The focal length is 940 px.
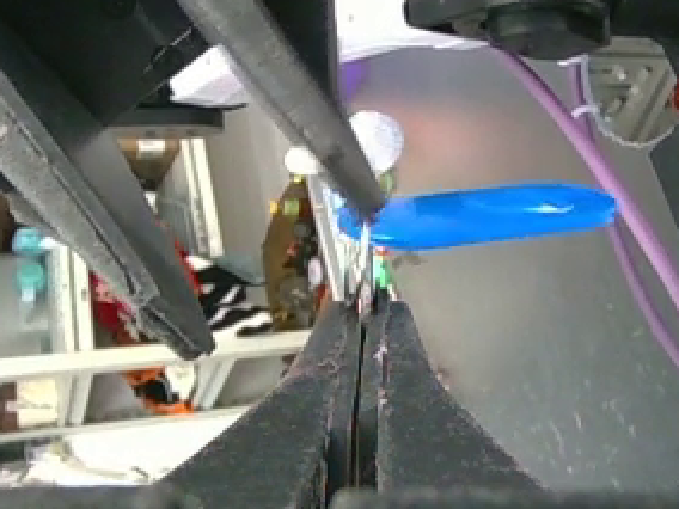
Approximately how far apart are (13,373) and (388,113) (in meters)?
1.422

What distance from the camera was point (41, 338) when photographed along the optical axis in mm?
2347

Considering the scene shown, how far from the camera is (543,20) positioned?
0.351 m

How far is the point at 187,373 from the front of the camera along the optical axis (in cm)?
227.7

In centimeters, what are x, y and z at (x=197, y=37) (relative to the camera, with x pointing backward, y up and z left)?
(-18.6, 4.3, 2.8)

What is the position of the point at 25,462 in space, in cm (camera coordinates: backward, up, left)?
(-242.1, -51.2, 77.5)

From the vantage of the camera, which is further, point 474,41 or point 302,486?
point 474,41

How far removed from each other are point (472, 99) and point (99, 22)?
1.573 feet

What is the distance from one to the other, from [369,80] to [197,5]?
68.0cm

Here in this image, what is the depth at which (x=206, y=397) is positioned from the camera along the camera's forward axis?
92.54 inches

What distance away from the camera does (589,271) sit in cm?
52.1

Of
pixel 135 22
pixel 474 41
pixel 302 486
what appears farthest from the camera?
pixel 474 41

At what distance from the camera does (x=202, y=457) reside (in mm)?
89

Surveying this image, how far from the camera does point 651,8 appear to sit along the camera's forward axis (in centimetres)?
39.0

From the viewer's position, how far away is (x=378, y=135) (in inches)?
28.33

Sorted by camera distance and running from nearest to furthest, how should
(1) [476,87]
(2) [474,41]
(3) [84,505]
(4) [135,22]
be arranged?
1. (3) [84,505]
2. (4) [135,22]
3. (2) [474,41]
4. (1) [476,87]

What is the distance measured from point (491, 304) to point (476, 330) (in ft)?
0.095

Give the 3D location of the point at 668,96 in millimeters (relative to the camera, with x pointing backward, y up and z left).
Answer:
(-447, 78, -162)

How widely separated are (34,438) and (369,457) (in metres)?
2.345

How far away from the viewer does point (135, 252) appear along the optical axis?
0.132 metres

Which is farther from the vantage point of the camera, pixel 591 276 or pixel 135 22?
pixel 591 276

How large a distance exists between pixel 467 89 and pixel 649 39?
196mm
